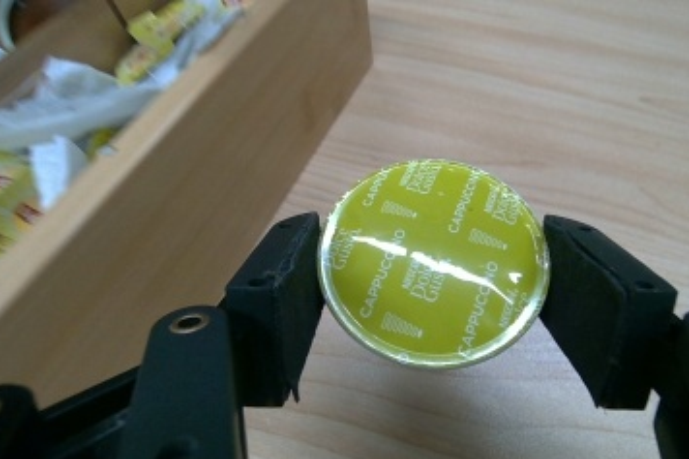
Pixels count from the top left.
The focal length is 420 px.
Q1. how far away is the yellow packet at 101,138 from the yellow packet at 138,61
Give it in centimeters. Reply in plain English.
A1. A straight line from the yellow packet at 138,61 to the yellow packet at 101,138 would be 5.7 cm long.

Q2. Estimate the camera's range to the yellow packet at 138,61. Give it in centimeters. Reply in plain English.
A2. Along the camera's viewing axis, the yellow packet at 138,61 is 17.0 cm out.

